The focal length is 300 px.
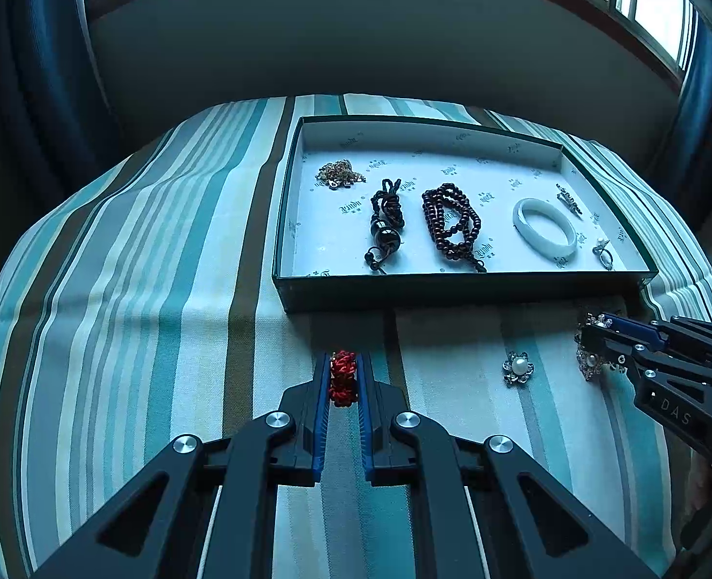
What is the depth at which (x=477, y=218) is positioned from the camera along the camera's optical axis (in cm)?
20.3

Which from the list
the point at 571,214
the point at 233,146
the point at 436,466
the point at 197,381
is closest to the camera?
the point at 436,466

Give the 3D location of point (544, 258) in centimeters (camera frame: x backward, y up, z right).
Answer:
(-21.0, 2.5, 15.5)

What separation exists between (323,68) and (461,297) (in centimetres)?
67.5

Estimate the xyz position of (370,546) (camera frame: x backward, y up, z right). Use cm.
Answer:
(-10.2, -12.1, 0.9)

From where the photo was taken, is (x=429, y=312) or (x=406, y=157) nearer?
(x=429, y=312)

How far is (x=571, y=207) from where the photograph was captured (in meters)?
0.253

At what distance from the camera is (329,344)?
16.4 centimetres

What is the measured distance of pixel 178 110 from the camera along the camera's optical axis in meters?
0.581

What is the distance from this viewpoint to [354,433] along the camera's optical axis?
136 millimetres

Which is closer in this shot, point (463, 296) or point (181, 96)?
point (463, 296)

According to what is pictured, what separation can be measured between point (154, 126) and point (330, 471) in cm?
89.9

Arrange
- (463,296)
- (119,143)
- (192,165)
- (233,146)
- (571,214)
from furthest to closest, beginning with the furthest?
(119,143), (233,146), (192,165), (571,214), (463,296)

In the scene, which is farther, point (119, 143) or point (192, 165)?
point (119, 143)

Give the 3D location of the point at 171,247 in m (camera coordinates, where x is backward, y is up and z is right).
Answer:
(-0.202, 0.034, -0.145)

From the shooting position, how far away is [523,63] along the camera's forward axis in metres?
0.533

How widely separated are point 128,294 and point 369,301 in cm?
17.5

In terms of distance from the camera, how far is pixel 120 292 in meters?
0.174

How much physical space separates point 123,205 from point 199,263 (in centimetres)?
15.4

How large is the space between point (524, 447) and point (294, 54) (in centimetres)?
78.3

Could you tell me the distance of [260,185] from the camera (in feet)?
0.818

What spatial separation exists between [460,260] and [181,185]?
0.265 meters

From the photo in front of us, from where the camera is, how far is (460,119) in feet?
1.297
